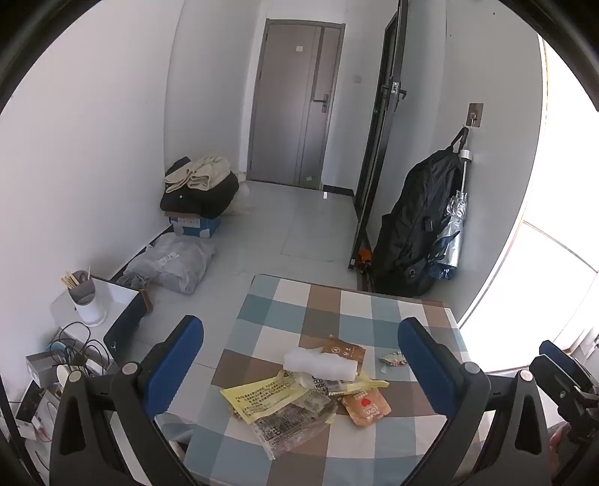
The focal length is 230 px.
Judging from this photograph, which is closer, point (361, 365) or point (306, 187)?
point (361, 365)

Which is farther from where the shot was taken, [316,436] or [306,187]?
[306,187]

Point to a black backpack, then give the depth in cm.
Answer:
(416, 228), 53.4 cm

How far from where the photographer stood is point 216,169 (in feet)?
3.951

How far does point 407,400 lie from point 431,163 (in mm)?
541

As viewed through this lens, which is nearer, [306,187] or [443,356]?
[443,356]

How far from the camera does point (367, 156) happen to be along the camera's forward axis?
1972 mm

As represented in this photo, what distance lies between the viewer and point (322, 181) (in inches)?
98.88

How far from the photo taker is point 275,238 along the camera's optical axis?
4.871 ft

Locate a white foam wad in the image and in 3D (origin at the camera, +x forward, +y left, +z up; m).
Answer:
(320, 364), at (0.251, -0.026, -0.131)

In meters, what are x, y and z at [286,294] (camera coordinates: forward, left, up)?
(0.431, 0.023, -0.075)

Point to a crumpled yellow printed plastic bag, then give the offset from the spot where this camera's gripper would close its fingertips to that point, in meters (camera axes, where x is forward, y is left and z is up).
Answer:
[262,400], offset (0.106, 0.043, -0.142)

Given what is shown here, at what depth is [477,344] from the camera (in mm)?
470

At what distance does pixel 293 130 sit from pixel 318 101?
0.429 m

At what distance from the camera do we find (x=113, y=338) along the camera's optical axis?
487 millimetres

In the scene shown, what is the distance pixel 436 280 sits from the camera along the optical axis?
582 millimetres

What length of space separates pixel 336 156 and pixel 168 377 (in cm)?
256.6

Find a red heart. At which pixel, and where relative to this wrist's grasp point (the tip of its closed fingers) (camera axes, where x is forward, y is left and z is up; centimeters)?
[365,402], offset (12.8, -9.2, -16.8)

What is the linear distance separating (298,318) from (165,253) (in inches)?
33.75

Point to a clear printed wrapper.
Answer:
[296, 426]

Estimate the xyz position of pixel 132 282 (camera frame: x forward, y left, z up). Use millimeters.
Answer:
(778, 694, -115)

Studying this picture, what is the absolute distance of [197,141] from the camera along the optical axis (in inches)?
55.84
